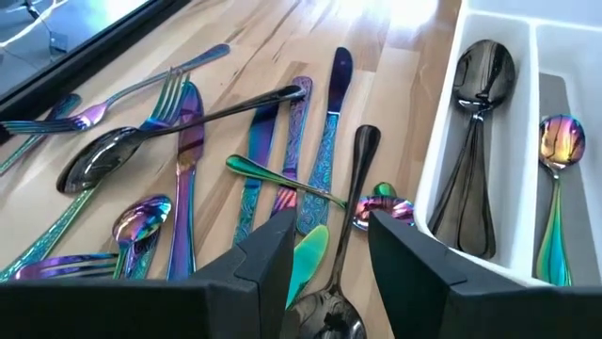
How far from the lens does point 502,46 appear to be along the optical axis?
255mm

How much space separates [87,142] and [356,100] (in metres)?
0.228

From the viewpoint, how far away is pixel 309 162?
0.748 ft

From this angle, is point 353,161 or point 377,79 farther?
point 377,79

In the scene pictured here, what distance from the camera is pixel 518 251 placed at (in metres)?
0.159

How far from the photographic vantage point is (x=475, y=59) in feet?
0.832

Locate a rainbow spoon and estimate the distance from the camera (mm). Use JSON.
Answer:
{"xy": [562, 143], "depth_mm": 210}

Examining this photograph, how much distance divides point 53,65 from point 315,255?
0.993ft

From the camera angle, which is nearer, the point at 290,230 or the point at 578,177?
the point at 290,230

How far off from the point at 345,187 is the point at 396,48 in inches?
7.96

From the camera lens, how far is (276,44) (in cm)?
34.1

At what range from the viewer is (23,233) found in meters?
0.192

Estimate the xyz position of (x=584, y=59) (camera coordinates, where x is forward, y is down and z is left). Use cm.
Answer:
(26.7, -10.0, -24.8)

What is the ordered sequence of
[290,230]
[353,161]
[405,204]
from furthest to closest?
1. [353,161]
2. [405,204]
3. [290,230]

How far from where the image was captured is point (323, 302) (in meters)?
0.159

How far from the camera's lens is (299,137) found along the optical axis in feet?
0.804

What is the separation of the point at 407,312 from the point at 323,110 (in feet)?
0.693

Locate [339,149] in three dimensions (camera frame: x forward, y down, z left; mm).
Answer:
(237, -18, -27)
